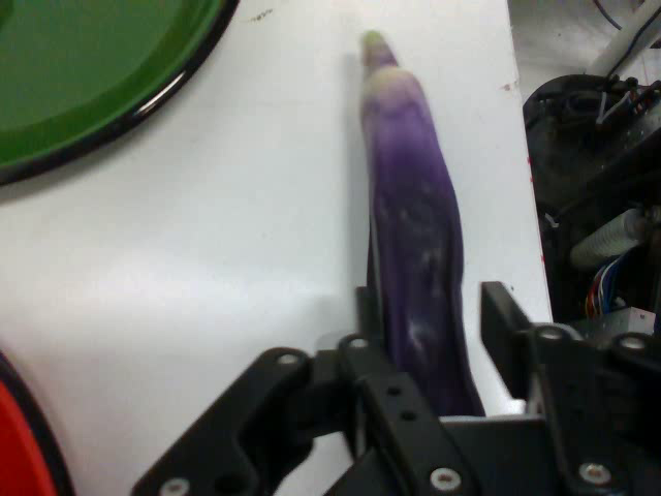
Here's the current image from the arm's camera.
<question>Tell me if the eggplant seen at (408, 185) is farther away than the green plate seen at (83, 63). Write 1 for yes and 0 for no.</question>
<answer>0</answer>
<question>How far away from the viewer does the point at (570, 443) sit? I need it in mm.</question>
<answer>Around 100 mm.</answer>
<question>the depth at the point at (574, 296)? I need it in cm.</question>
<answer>Around 64.3 cm.</answer>
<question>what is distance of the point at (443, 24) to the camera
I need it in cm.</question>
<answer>Around 26.8 cm.</answer>
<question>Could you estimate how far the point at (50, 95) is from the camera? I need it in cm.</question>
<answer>Around 24.7 cm.</answer>
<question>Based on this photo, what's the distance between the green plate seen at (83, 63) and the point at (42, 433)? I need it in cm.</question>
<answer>Around 14.3 cm.</answer>
